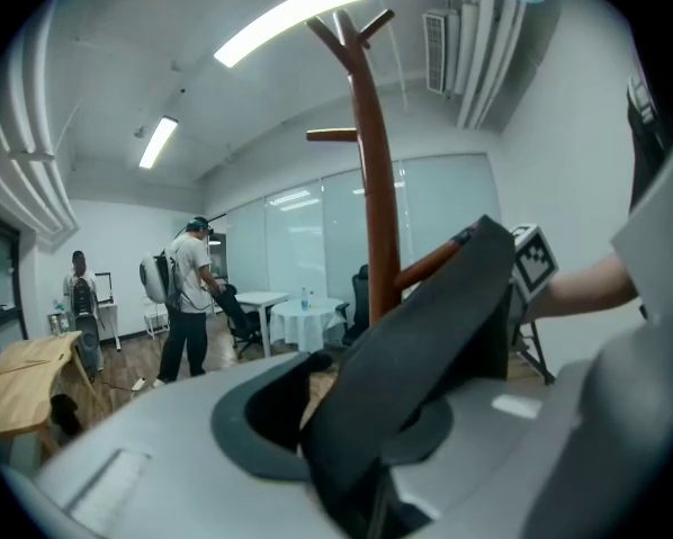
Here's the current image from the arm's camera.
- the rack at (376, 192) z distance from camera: 6.4 in
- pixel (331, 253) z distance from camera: 91.0 in
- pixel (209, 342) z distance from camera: 92.3 in
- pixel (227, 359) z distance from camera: 75.3 in
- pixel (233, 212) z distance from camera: 120.8 in
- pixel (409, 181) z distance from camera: 75.1 in
